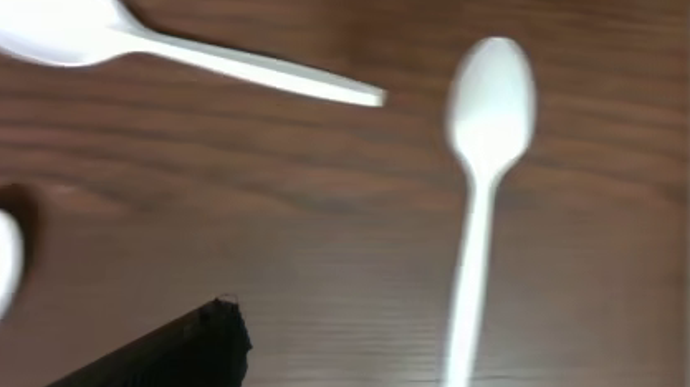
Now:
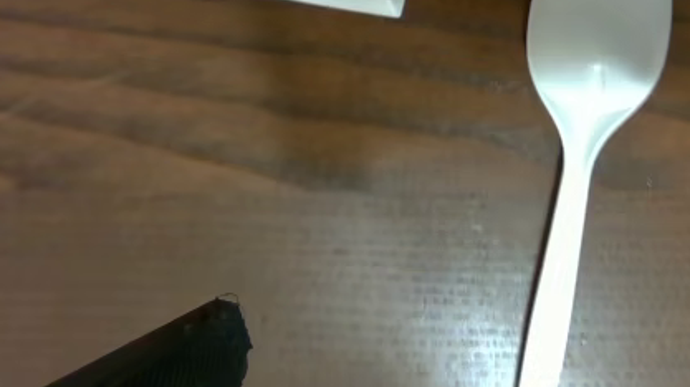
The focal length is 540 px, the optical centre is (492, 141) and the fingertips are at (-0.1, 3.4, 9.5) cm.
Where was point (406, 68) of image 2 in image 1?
[381, 136]
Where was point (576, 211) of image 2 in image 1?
[482, 225]
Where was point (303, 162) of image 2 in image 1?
[314, 194]
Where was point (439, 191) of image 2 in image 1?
[398, 211]
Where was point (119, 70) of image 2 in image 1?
[206, 136]
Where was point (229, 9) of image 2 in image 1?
[279, 101]
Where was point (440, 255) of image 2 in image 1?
[397, 254]
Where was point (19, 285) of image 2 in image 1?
[122, 278]
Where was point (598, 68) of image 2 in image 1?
[492, 135]
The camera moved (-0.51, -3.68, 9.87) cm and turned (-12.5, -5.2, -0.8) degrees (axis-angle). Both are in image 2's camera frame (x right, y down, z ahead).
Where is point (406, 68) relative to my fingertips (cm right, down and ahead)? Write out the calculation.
Match in image 1: (381, 136)
Lens distortion: small
Without the rotation = (381, 136) rotated by (12.5, 5.2, 0.8) degrees = (430, 16)
Disparity in y = 16 - 68 = -52 px
Pixels from centre = 16 - 141 = -125 px
Depth = (focal length · move down - pixels from centre · move ahead) / disparity = (540 · (-3.68) - (-125) · 9.87) / (-52) = (-1987.2 - (-1233.75)) / (-52) = -753.45 / (-52) = 14.5 cm
Right of the camera = (x - centre x) · depth / focal length = (406 - 492) · 14.5 / 540 = -2.3 cm
Down from the camera = (y - centre y) · depth / focal length = (68 - 141) · 14.5 / 540 = -2.0 cm
From the fingertips = (right, down, depth) - fingertips = (-2.3, -2.0, 14.5) - (-0.1, 3.4, 9.5) = (-2.2, -5.4, 5.0) cm
Is that point where the fingertips would close? no
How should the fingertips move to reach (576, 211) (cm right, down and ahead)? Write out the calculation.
Match in image 1: (482, 225)
Lens distortion: small
Without the rotation = (482, 225) rotated by (12.5, 5.2, 0.8) degrees = (531, 107)
Disparity in y = 107 - 211 = -104 px
Pixels from centre = 107 - 141 = -34 px
Depth = (focal length · move down - pixels from centre · move ahead) / disparity = (540 · (-3.68) - (-34) · 9.87) / (-104) = (-1987.2 - (-335.58)) / (-104) = -1651.62 / (-104) = 15.9 cm
Right of the camera = (x - centre x) · depth / focal length = (576 - 492) · 15.9 / 540 = 2.5 cm
Down from the camera = (y - centre y) · depth / focal length = (211 - 141) · 15.9 / 540 = 2.1 cm
From the fingertips = (right, down, depth) - fingertips = (2.5, 2.1, 15.9) - (-0.1, 3.4, 9.5) = (2.6, -1.3, 6.4) cm
Is that point where the fingertips would close? no
